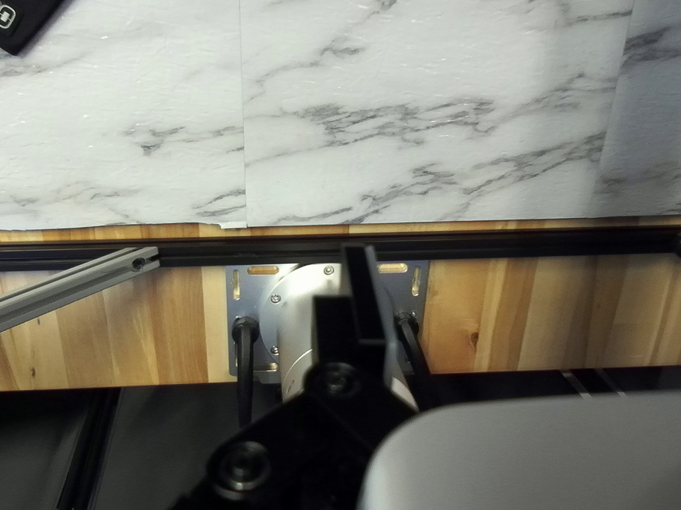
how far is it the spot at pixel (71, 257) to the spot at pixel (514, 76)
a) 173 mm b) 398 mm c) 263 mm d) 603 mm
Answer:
b)
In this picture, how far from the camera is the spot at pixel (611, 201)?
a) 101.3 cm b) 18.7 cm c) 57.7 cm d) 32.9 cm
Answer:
c)
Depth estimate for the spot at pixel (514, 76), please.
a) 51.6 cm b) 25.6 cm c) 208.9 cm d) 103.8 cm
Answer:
a)
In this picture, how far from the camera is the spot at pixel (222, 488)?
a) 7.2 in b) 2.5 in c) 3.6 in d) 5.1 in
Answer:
c)
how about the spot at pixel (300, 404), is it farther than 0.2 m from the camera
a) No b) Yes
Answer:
a)
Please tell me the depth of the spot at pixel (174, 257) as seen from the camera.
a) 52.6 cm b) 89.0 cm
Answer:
a)
